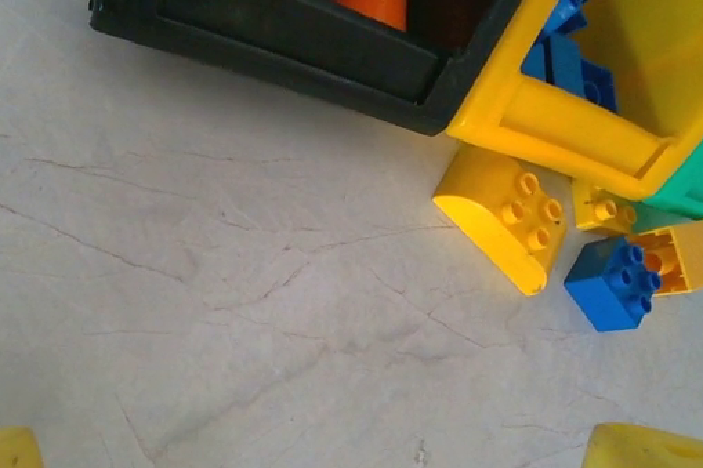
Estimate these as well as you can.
Query: If only the right half of the picture were blacked out, would the blue brick near 611,283 be mostly blacked out too?
Result: yes
Query: Tapping the blue brick near 611,283 on its left edge sends it which way, toward the centre or away from the centre of the image?
Result: away from the centre
